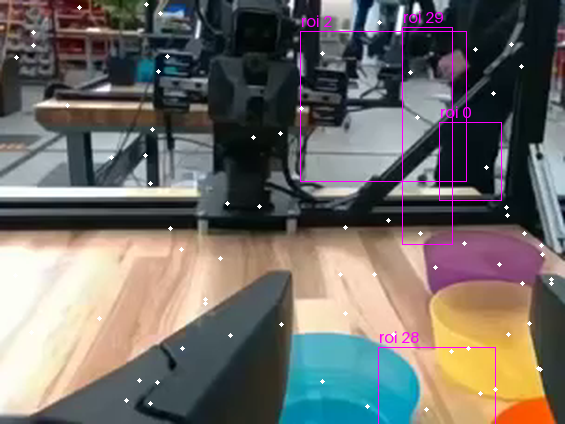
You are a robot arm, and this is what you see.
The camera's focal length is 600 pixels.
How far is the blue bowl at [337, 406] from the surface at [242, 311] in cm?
34.4 centimetres
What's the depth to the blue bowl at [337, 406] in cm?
41.0 centimetres
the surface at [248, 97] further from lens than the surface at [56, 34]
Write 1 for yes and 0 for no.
0
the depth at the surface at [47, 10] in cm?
497.8 centimetres
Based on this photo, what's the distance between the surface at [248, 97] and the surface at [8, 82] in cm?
520.2 centimetres
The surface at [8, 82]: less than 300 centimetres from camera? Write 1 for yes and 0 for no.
0
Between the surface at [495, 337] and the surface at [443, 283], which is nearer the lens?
the surface at [495, 337]
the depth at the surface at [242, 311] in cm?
8.9 centimetres
